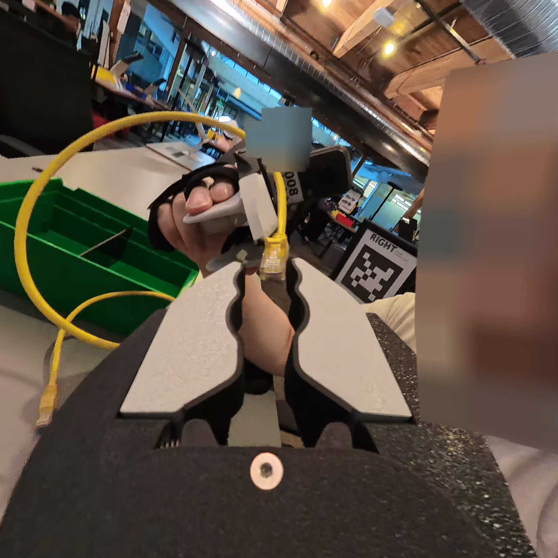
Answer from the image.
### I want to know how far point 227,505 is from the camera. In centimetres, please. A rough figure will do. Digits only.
4

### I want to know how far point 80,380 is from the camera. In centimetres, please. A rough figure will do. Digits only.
31

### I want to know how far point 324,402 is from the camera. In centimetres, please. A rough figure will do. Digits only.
7

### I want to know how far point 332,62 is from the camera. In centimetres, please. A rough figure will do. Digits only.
494

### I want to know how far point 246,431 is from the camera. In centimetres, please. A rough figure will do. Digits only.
37

